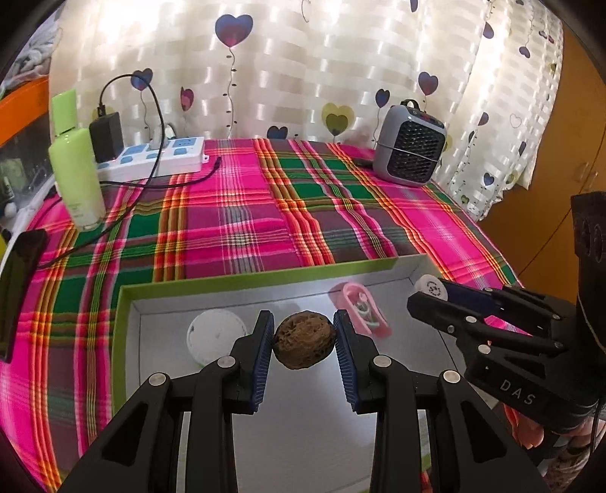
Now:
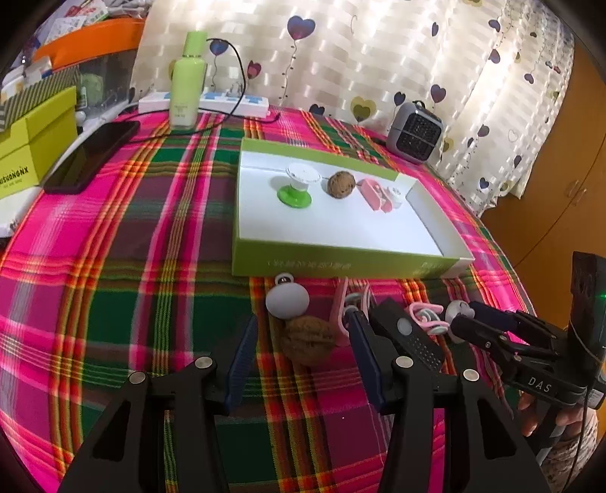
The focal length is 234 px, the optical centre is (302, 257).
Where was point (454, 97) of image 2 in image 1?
[449, 85]
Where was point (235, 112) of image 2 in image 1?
[157, 174]
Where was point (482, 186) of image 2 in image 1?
[486, 182]
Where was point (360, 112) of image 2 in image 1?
[334, 124]
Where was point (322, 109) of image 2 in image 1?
[284, 130]
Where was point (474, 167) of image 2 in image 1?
[475, 161]
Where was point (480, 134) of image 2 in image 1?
[480, 123]
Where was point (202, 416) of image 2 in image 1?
on the gripper
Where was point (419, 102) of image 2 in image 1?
[410, 103]
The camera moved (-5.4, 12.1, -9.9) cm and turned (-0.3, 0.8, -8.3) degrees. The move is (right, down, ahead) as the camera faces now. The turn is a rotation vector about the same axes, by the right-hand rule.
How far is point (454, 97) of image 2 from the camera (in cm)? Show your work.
In image 1: (449, 85)
Lens distortion: too large to triangulate
Depth ≈ 45.5 cm
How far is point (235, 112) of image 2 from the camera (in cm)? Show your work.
In image 1: (157, 174)
Lens distortion: too large to triangulate
Depth ≈ 34.5 cm
